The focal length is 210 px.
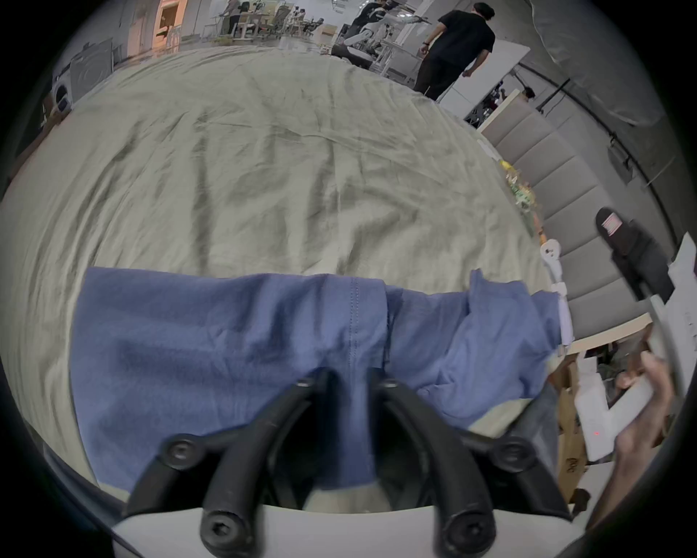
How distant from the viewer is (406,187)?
237 millimetres

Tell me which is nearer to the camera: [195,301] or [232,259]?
[195,301]

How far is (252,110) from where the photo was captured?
190 millimetres

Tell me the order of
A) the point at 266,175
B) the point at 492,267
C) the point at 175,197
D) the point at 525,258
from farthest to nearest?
the point at 525,258 > the point at 492,267 > the point at 266,175 > the point at 175,197

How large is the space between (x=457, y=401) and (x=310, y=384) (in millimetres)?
118

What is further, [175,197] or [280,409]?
[175,197]

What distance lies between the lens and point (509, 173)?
0.494m

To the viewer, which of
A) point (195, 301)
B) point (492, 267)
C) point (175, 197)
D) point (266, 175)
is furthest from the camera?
point (492, 267)

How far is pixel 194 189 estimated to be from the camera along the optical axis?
0.424 ft

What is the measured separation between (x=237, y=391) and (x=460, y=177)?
462mm

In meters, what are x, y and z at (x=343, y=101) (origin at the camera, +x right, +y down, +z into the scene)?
(-0.010, -0.326, 0.285)

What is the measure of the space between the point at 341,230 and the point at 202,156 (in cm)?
15.8

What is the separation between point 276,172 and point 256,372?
0.167 m

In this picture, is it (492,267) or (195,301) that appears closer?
(195,301)

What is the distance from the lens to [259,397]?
0.322ft

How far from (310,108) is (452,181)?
0.869ft

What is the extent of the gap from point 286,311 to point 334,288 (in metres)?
0.032

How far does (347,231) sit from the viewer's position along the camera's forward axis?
0.569ft

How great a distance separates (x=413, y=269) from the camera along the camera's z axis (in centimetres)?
19.0

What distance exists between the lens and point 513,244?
346 millimetres

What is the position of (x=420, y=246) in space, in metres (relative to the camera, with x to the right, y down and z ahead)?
(0.074, -0.035, 0.206)

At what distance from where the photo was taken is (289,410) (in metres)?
0.068

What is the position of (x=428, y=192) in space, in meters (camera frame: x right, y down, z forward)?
(0.110, -0.121, 0.256)
